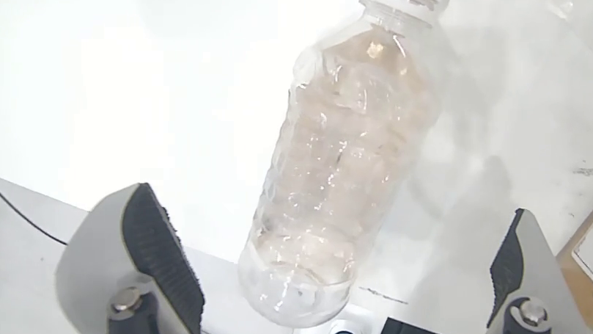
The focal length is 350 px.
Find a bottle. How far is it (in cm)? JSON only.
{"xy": [362, 111], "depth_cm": 14.9}
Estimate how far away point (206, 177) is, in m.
0.23
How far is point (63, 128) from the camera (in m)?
0.23
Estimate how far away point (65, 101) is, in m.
0.21
